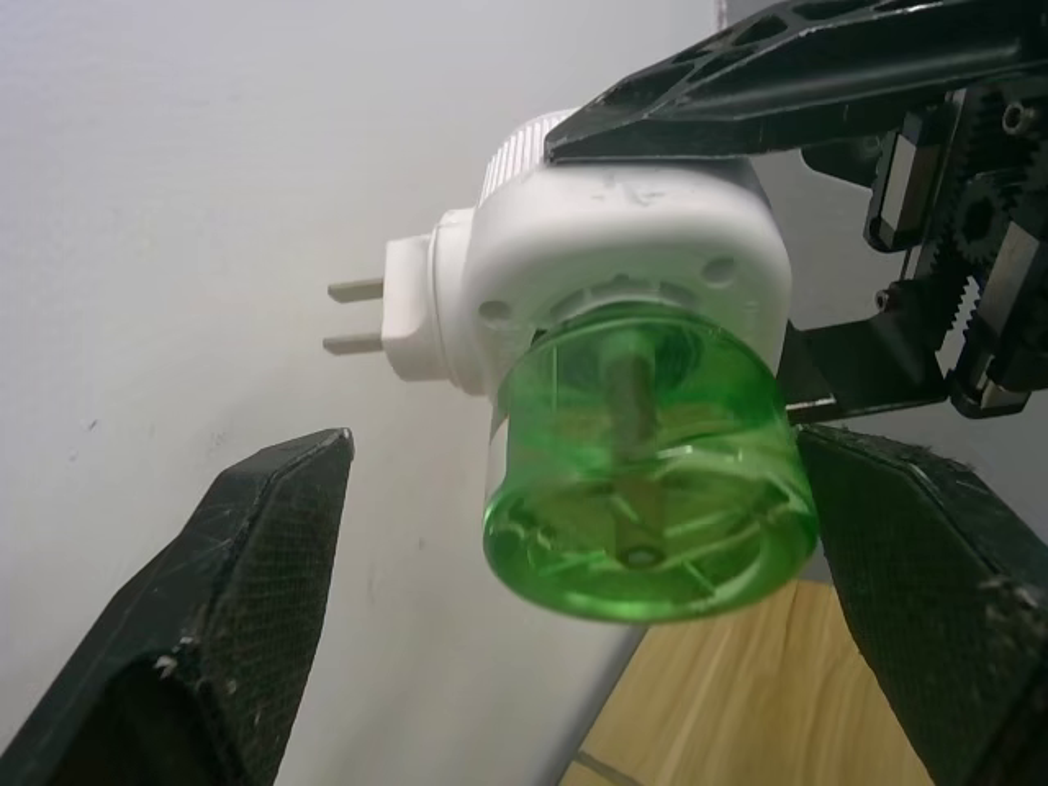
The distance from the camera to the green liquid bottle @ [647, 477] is 82 mm.
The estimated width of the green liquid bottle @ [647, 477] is 40 mm.
